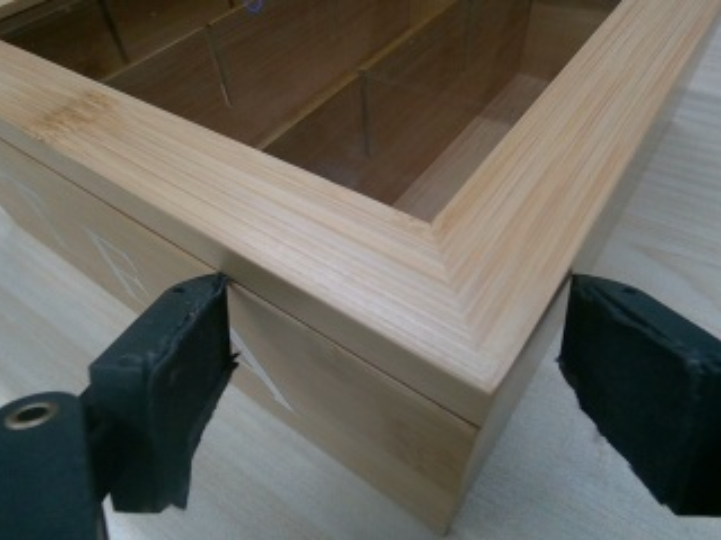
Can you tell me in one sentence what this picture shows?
Two dark gripper fingers are on either side of the corner of a light wooden box with a see-through top, which sits on a pale surface.
the depth at the tea box near [350, 259]? Use cm. Tell me briefly.
Somewhere near 7.6 centimeters.
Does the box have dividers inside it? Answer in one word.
Yes
What distance separates pixel [316, 208] from the camera? Use cm. Answer in a sentence.
That's 8.3 centimeters.
What is the Euclidean distance between the tea box near [350, 259] and pixel [59, 282]? Use cm. Tell me briefly.
Best guess: 17.8 centimeters.
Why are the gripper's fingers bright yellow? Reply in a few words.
They aren't yellow; they're dark, nearly black.
